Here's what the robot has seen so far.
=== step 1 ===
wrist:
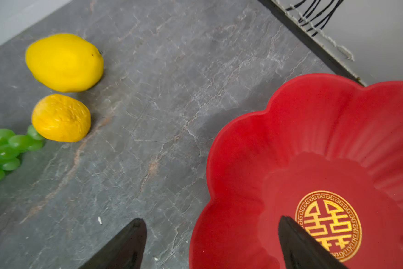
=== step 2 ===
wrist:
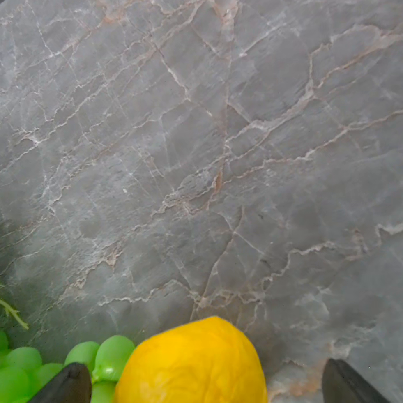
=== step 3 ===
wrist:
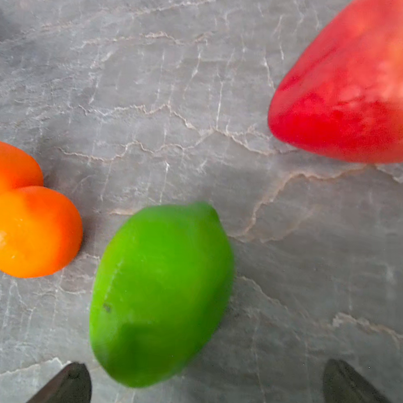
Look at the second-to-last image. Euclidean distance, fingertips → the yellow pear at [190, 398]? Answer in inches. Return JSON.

{"estimate_in": 0.7}

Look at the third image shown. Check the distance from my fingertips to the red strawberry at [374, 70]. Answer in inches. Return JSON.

{"estimate_in": 4.3}

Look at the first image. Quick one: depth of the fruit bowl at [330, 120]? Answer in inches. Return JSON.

{"estimate_in": 6.3}

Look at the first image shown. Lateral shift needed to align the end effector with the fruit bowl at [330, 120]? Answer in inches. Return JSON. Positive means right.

{"right_in": 5.0}

